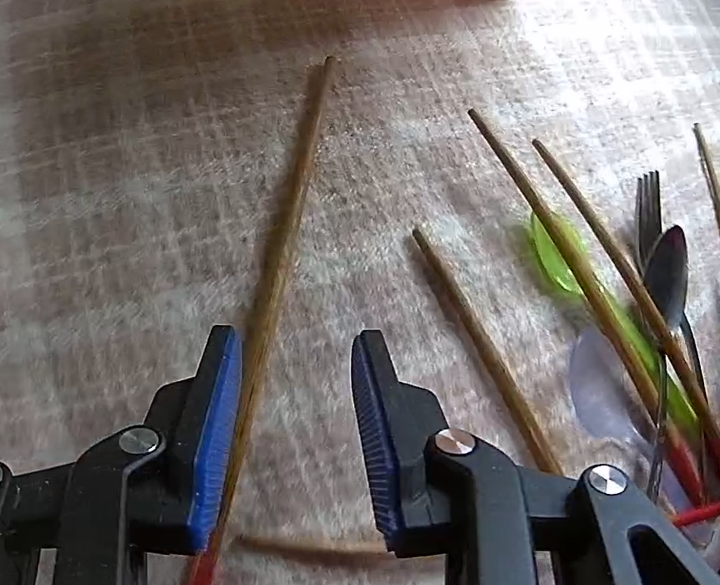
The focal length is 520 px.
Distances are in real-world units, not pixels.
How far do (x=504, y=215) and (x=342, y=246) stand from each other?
0.067 metres

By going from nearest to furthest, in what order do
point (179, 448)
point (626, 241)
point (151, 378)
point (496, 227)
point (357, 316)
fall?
point (179, 448), point (151, 378), point (357, 316), point (496, 227), point (626, 241)

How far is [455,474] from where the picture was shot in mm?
76

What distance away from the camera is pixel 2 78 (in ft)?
0.450

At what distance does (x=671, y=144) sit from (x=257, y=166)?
22.8 cm

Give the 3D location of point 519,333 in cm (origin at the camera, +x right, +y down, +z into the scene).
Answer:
(5.9, 1.6, 18.3)

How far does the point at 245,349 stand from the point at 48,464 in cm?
7.1

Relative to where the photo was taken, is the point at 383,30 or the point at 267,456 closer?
the point at 267,456

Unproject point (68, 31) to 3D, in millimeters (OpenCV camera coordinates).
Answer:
(-105, -93, 148)

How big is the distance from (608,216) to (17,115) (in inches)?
9.47

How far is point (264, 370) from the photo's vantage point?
0.496 ft

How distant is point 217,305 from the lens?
0.151 meters

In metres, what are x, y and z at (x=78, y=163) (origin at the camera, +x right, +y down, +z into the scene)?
(-0.089, -0.040, 0.143)

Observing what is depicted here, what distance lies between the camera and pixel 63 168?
141 mm

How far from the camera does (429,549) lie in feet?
0.238

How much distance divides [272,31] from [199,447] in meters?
0.158

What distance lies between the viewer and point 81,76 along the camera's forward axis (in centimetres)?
14.7

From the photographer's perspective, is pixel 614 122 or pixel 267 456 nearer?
pixel 267 456

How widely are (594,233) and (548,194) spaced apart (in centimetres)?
2.6

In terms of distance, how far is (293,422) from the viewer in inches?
5.97

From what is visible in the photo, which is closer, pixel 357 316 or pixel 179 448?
pixel 179 448

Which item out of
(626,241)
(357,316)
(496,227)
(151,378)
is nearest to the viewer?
(151,378)

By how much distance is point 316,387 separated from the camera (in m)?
0.156
